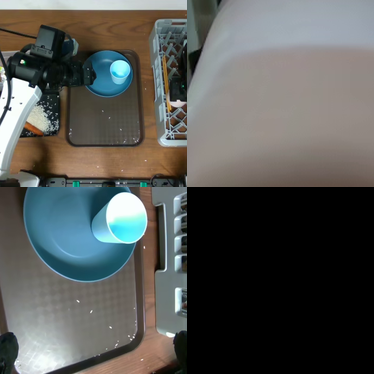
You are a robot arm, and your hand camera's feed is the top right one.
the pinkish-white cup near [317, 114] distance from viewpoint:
0.061 metres
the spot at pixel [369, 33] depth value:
0.076 metres
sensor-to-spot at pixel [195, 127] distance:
0.069 metres
